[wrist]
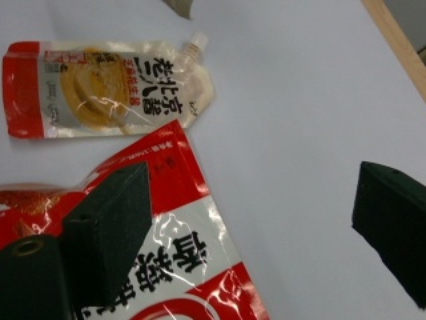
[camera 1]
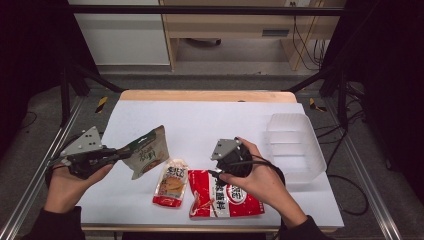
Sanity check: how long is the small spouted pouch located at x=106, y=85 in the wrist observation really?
161 mm.
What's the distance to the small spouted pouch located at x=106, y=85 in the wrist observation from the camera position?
229 mm.
